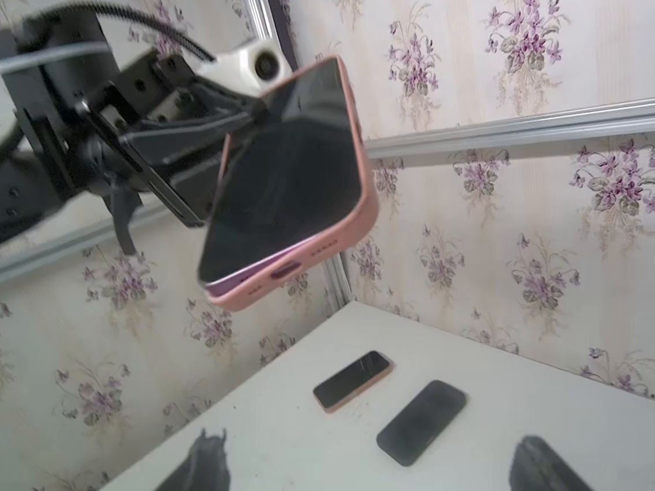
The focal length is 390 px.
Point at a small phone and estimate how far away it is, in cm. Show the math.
Pixel: (403, 440)
Edges: (389, 455), (451, 386)
Size in the image = √((451 − 389)² + (455 − 386)²) = 93 px
Physical size ≈ 14.9 cm
Depth = focal length × physical size / size in the image = 390 × 14.9 / 93 = 62.5 cm
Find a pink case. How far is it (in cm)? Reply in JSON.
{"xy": [354, 226], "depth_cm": 12.8}
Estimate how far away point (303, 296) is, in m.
1.01
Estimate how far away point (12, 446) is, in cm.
63.4
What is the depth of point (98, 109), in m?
0.23
